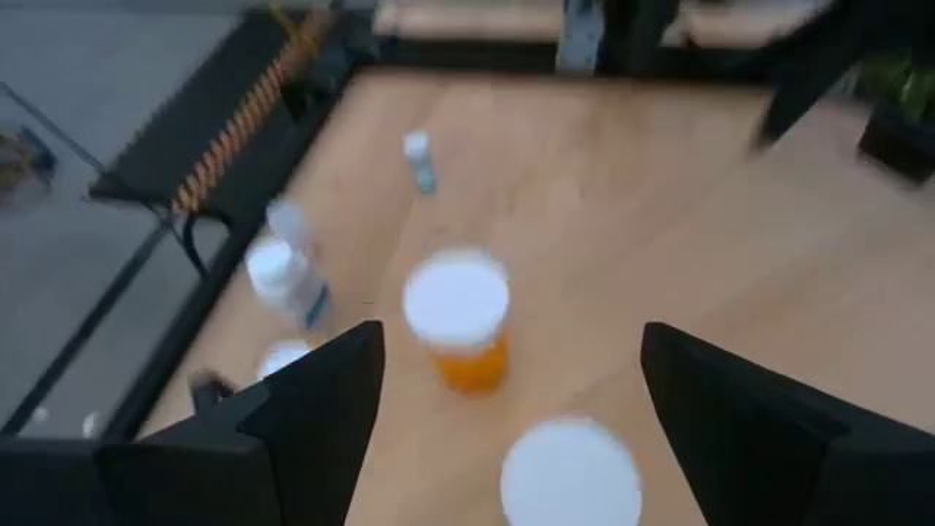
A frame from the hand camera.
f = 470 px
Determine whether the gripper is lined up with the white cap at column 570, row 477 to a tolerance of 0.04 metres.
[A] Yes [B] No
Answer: B
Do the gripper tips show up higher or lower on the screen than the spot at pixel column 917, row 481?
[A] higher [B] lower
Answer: A
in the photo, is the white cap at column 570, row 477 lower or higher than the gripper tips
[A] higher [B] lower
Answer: B
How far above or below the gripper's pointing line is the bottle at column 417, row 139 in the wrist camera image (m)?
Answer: 0.013 metres up
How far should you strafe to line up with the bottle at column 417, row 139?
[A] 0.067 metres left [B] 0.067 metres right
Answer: A
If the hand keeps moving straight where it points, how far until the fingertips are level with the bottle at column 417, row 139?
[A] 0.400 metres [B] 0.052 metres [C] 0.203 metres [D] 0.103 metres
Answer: A
